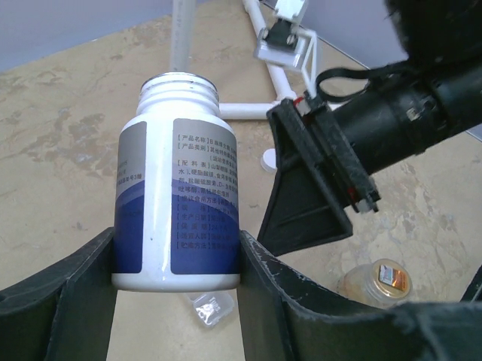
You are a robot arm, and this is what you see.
How far is the white pipe near (182,47) from where the picture was taken, in centimeters? Round it. Say it as you would aloud. -> Forty-one centimetres.
Does the width of the white bottle near (175,241) exceed 10 centimetres? Return a boolean. -> False
Along whichever side is longest, how long is the white bottle near (175,241), in centimeters? Round it. Say it as you would aloud. -> Eight centimetres.
distance the white pipe near (182,47) and the white bottle near (175,241)
(in centimeters) Round it. Say it as you would aloud. -> Thirty-five centimetres.
